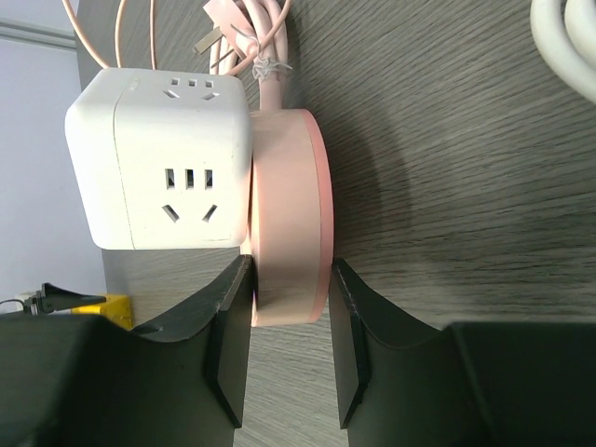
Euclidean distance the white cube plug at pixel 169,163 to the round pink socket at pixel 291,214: 4 centimeters.
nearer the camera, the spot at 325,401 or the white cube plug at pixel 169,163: The white cube plug at pixel 169,163.
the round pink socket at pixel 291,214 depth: 13 centimeters.
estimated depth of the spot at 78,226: 76 centimeters.
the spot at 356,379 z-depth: 8 centimeters.
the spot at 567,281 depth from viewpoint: 11 centimeters.
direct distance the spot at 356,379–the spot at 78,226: 83 centimeters.
